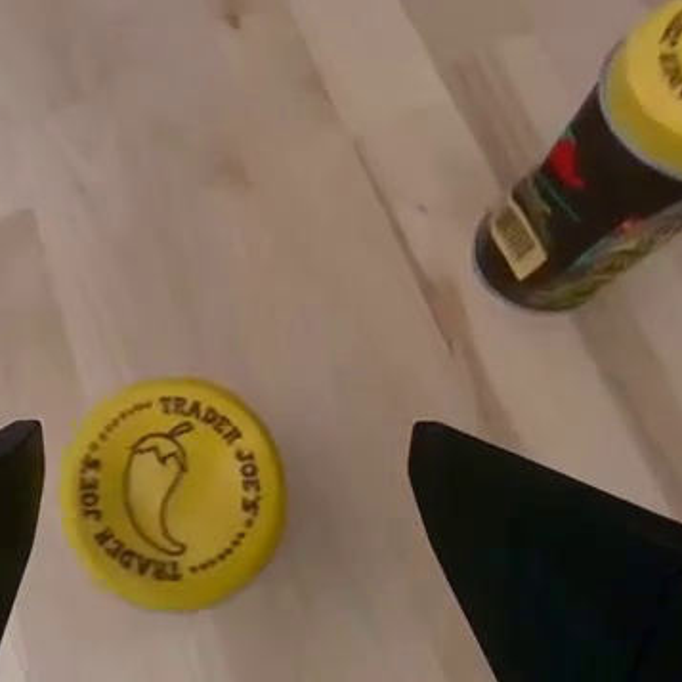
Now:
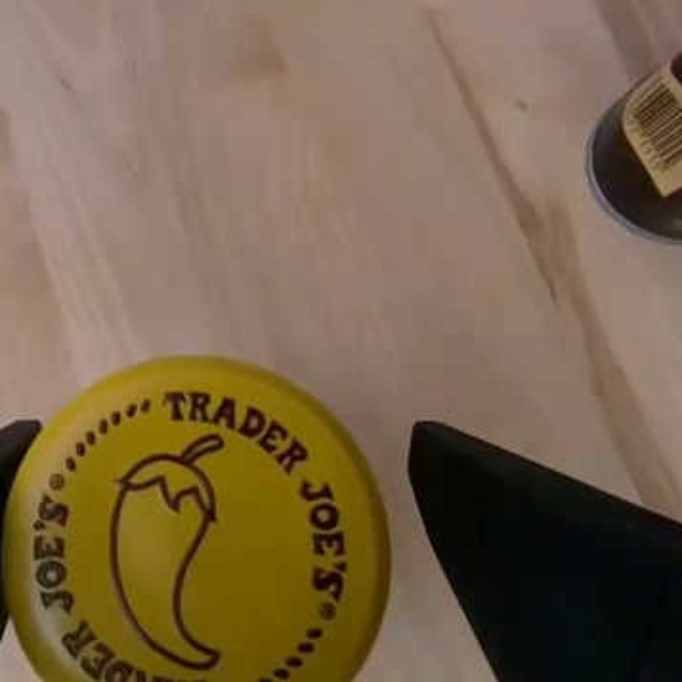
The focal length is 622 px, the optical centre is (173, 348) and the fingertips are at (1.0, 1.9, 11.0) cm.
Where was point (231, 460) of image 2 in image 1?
[197, 437]
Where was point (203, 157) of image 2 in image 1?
[187, 245]
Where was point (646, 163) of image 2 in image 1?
[507, 256]
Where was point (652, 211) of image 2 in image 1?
[515, 289]
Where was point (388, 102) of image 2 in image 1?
[325, 205]
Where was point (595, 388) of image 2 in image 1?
[480, 414]
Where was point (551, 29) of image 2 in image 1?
[444, 154]
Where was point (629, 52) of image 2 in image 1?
[499, 172]
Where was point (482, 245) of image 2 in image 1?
[395, 310]
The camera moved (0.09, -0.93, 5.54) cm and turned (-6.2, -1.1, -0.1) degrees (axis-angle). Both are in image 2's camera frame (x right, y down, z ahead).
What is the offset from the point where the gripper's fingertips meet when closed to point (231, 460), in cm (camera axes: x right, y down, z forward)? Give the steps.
Match in image 1: (197, 437)
Lens distortion: small
Corrected for the turn = (197, 437) rotated by (6.2, 1.1, 0.1) degrees = (209, 369)
Parallax in y = 369 - 460 = -91 px
Pixels from centre = 369 - 348 = 21 px
Depth = (focal length * move down - pixels from centre * move ahead) / parallax = (622 * (-0.93) - 21 * 5.54) / (-91) = (-578.46 - 116.34) / (-91) = -694.8 / (-91) = 7.6 cm
Right of the camera = (x - centre x) * depth / focal length = (231 - 173) * 7.6 / 622 = 0.7 cm
Down from the camera = (y - centre y) * depth / focal length = (460 - 348) * 7.6 / 622 = 1.4 cm
Offset = (right, down, depth) - fingertips = (0.7, 1.4, 7.6) - (1.0, 1.9, 11.0) = (-0.3, -0.5, -3.4) cm
Between the fingers? maybe
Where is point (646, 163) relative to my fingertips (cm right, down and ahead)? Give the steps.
Match in image 1: (507, 256)
Lens distortion: small
Corrected for the turn = (507, 256) rotated by (6.2, 1.1, 0.1) degrees = (531, 185)
Parallax in x = 531 - 646 = -115 px
Pixels from centre = 531 - 173 = 358 px
Depth = (focal length * move right - pixels from centre * move ahead) / parallax = (622 * 0.09 - 358 * 5.54) / (-115) = (55.98 - 1983.32) / (-115) = -1927.34 / (-115) = 16.8 cm
Right of the camera ≈ 13.0 cm
Down from the camera ≈ -5.1 cm
Offset = (right, down, depth) - fingertips = (13.0, -5.1, 16.8) - (1.0, 1.9, 11.0) = (12.0, -7.0, 5.8) cm
Between the fingers? no
